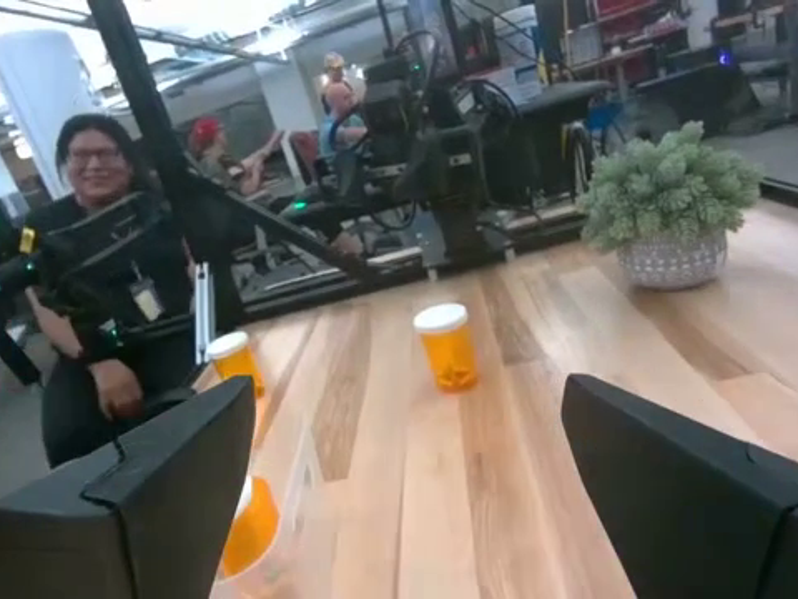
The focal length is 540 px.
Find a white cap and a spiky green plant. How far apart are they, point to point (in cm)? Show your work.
White cap: at (441, 318), depth ≈ 45.2 cm
Spiky green plant: at (674, 190), depth ≈ 45.9 cm
Offset across the image ≈ 22.9 cm
Depth offset = 45.9 - 45.2 = 0.7 cm
Straight-line distance = sqrt(offset across the image^2 + depth offset^2) = sqrt(22.9^2 + 0.7^2) = 22.9 cm
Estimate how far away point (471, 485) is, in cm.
35.4
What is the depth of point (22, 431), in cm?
295.6
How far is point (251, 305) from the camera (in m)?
0.835
